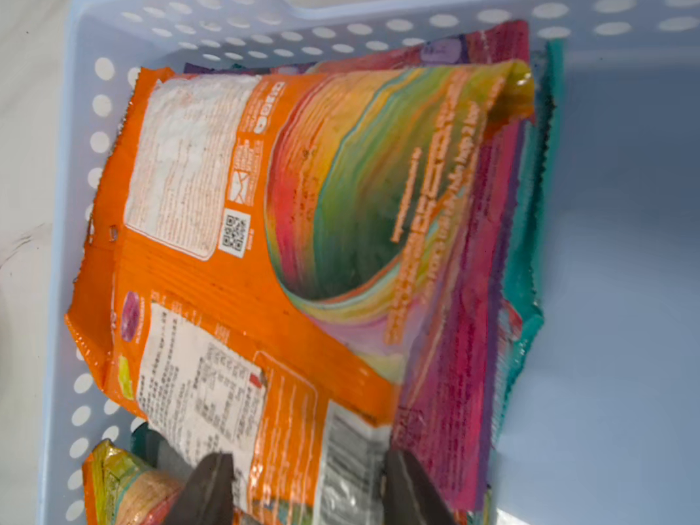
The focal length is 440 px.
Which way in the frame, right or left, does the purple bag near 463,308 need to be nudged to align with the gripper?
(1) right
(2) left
2
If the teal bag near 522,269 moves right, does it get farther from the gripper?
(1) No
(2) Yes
2
